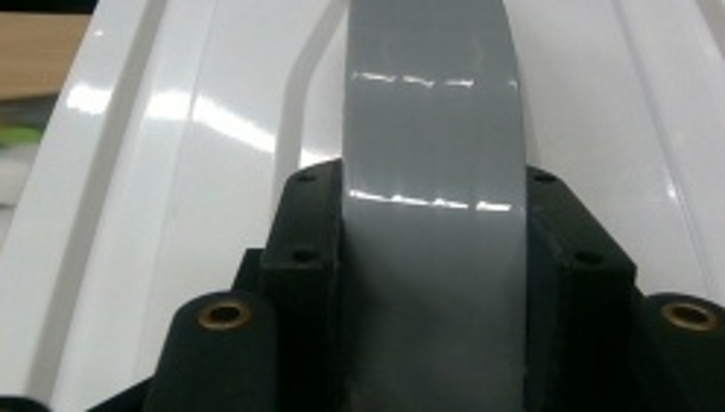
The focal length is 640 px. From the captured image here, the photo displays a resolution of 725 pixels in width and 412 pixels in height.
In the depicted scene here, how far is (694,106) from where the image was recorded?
128 mm

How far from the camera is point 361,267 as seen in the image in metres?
0.09

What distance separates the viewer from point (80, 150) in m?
0.15

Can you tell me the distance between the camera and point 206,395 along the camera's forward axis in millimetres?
58

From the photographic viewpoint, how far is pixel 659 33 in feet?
0.48

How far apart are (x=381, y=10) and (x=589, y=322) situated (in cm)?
6.2

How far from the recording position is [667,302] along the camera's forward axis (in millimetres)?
72

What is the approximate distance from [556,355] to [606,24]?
10.4cm

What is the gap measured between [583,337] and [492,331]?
1.3 centimetres

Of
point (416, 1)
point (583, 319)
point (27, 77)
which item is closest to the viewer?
point (583, 319)

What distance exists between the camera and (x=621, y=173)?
0.397 ft

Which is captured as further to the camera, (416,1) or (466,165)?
(416,1)

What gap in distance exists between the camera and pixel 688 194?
114 millimetres

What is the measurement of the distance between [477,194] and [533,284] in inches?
0.54

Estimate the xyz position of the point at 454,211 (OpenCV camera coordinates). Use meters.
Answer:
(0.012, 0.001, 0.085)

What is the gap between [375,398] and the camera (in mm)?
88

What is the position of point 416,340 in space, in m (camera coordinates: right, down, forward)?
(0.007, 0.018, 0.086)

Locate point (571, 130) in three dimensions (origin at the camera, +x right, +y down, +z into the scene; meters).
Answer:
(0.043, -0.016, 0.132)

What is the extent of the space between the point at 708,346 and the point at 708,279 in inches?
1.67

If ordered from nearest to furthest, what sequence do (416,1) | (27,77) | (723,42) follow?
(416,1) → (723,42) → (27,77)

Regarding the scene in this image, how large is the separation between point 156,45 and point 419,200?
0.12 m

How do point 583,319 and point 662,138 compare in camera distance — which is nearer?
point 583,319
